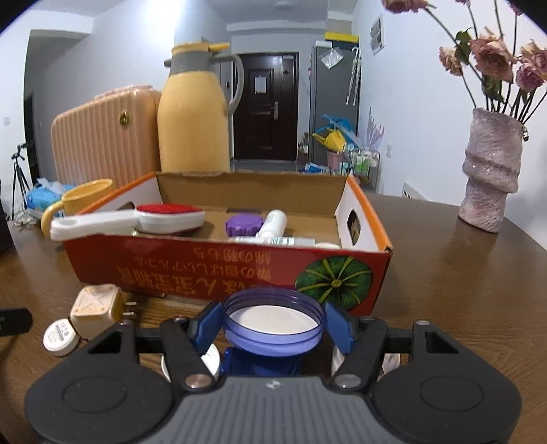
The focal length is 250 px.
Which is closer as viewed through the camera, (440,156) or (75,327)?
(75,327)

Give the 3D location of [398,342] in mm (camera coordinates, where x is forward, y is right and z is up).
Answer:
(86, 49, -37)

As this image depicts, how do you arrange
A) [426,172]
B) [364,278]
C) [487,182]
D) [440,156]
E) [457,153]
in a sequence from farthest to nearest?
[426,172]
[440,156]
[457,153]
[487,182]
[364,278]

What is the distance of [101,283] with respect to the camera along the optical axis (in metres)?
0.232

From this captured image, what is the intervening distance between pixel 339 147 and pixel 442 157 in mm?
1558

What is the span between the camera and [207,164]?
439mm

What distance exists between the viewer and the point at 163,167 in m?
0.441

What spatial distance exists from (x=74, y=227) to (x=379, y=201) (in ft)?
1.664

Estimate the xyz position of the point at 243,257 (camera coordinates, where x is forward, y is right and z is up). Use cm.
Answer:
(18.4, -2.2, -0.7)

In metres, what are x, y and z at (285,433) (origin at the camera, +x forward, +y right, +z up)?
(0.040, 0.002, -0.036)

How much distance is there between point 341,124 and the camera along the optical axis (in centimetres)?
226.0

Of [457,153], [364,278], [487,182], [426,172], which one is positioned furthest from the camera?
[426,172]

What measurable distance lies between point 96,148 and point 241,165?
13.663 ft

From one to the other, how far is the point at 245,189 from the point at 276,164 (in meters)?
4.180

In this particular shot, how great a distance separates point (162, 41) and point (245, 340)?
10.162ft

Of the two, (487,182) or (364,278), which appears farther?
(487,182)

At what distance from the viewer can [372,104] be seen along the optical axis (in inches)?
76.27

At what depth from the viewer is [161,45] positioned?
189.4 cm

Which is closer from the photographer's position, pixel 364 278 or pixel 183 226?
pixel 364 278

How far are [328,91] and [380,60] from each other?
3.128 feet

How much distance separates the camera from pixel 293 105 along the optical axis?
3.991 m

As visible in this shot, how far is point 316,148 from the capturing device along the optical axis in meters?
2.803

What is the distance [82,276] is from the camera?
9.18 inches
